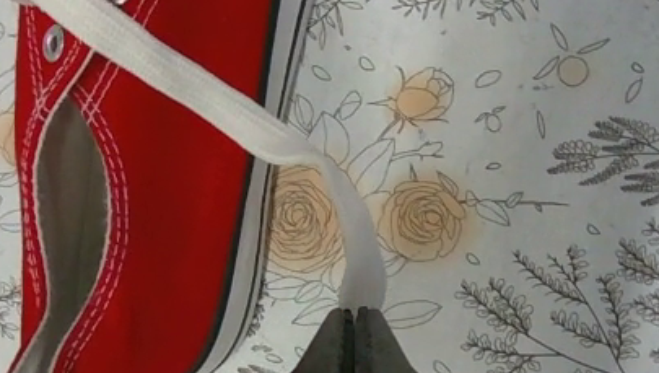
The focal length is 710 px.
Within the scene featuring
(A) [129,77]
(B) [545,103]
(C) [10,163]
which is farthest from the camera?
(C) [10,163]

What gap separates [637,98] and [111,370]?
171mm

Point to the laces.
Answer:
(152, 52)

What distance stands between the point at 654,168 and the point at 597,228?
0.024 metres

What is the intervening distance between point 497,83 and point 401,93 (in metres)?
0.031

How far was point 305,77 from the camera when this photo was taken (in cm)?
23.9

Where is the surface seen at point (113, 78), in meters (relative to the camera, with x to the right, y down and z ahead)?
(-0.057, -0.028, 0.192)

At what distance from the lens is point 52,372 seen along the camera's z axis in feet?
0.597

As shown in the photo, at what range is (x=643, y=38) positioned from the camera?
8.26 inches

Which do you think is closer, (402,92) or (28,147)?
(28,147)

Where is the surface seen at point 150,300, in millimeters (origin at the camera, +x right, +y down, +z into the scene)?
(-50, 32, 197)

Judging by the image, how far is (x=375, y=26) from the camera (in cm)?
23.3

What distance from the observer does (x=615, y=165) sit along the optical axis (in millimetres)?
210

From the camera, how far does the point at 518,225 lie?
0.218 metres

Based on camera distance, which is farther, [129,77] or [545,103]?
[545,103]

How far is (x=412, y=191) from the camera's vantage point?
22.8 cm

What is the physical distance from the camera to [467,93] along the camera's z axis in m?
0.224
